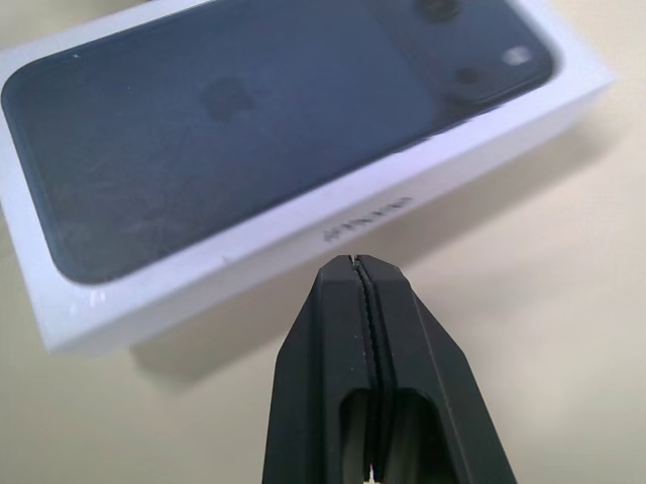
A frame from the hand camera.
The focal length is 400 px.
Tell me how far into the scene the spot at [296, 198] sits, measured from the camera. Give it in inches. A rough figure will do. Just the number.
4
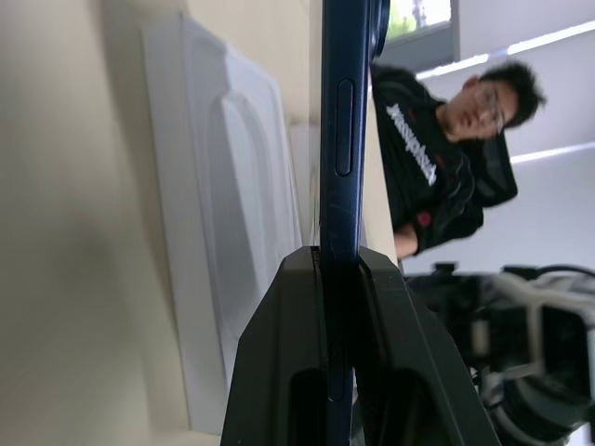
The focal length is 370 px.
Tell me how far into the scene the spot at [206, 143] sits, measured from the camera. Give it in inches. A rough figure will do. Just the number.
7
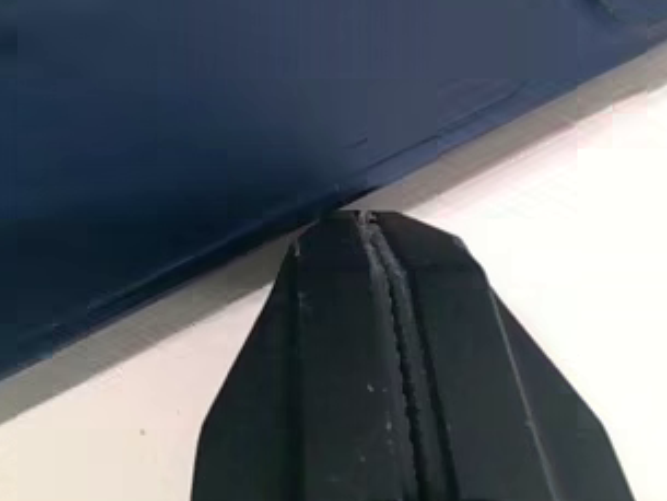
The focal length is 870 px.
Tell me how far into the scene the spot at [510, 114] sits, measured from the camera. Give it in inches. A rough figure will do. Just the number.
4
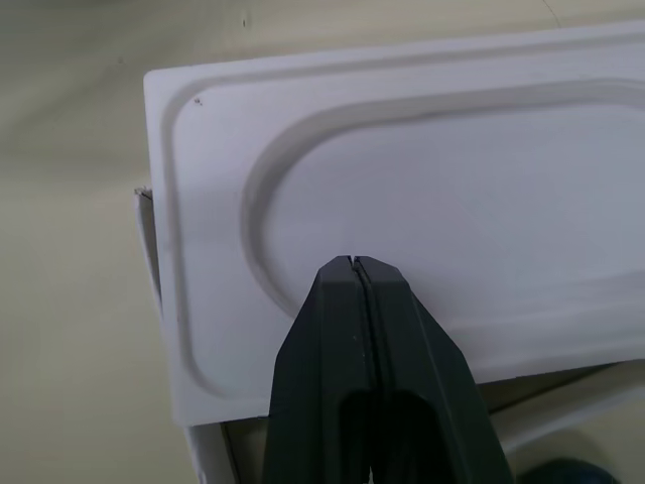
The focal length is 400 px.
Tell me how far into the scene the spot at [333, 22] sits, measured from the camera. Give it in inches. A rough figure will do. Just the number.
5
